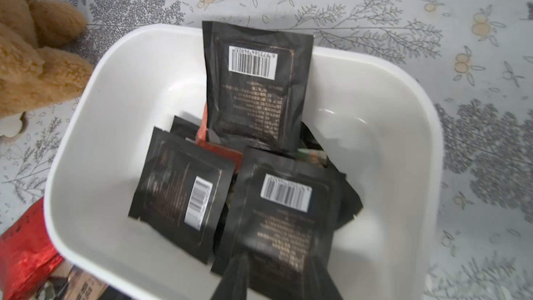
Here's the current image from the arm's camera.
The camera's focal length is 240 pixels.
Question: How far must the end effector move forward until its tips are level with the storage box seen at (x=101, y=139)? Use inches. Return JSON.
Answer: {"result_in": 4.4}

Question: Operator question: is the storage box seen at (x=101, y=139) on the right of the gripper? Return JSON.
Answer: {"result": false}

